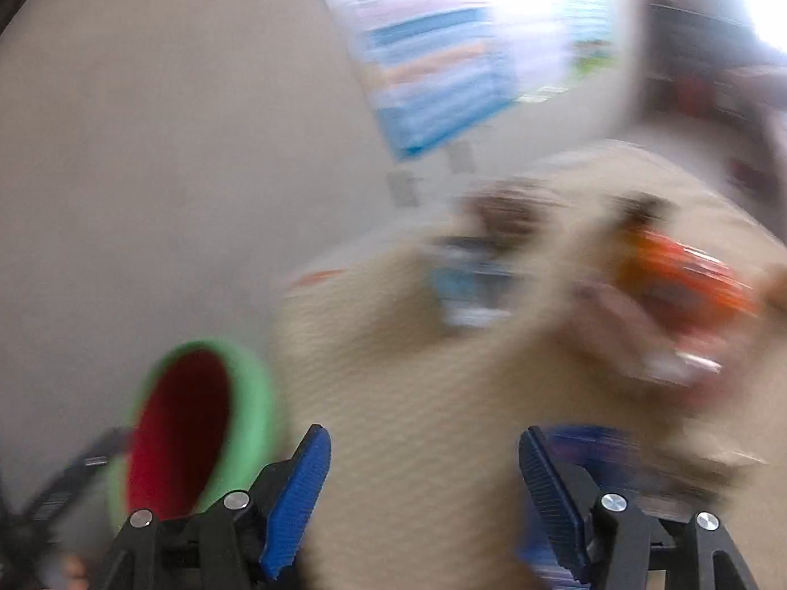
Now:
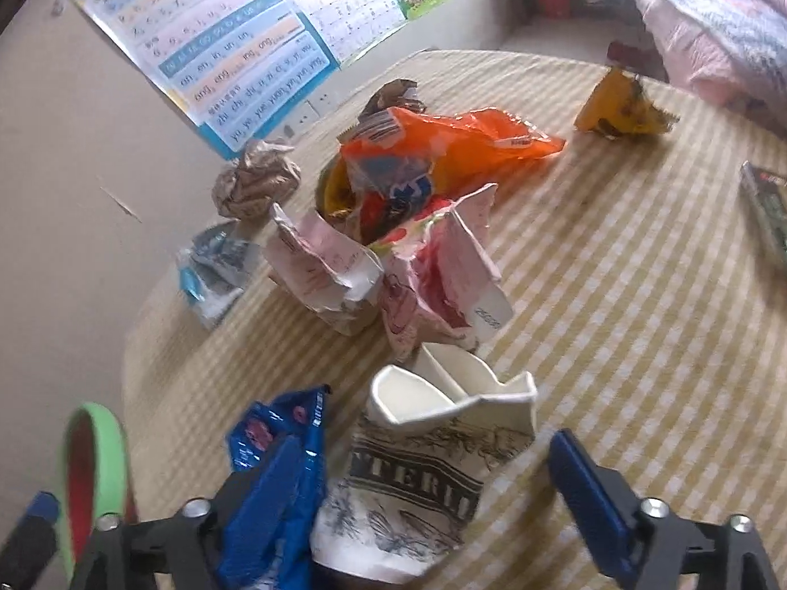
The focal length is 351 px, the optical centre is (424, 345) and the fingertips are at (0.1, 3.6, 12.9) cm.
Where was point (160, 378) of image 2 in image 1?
[364, 353]
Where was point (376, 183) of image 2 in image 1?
[677, 301]
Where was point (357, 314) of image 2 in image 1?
[653, 388]
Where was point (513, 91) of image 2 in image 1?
[717, 235]
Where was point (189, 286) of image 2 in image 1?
[442, 285]
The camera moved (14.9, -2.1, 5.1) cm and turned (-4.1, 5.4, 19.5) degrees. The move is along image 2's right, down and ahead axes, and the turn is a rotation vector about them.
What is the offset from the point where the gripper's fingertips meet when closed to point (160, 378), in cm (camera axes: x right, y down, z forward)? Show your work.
In image 1: (364, 353)
Lens distortion: too large to triangulate
Depth by eye ≈ 24.0 cm
Right of the camera ≈ -22.9 cm
Down from the camera ≈ 2.8 cm
From the fingertips = (right, down, depth) - fingertips = (-22.9, 2.8, 24.0) - (0.1, 3.6, 12.9) = (-23.0, -0.8, 11.1) cm
Would closing now pinch that exact spot? no
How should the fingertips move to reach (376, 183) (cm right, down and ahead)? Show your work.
In image 1: (677, 301)
Lens distortion: too large to triangulate
Depth by eye ≈ 14.2 cm
Right of the camera ≈ -2.1 cm
Down from the camera ≈ -7.2 cm
From the fingertips = (right, down, depth) - fingertips = (-2.1, -7.2, 14.2) - (0.1, 3.6, 12.9) = (-2.2, -10.8, 1.3) cm
Would closing now pinch that exact spot? no
